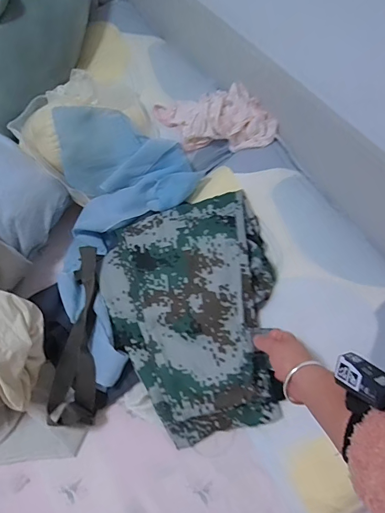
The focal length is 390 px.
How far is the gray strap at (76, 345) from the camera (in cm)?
70.6
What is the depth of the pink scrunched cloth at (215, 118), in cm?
85.2
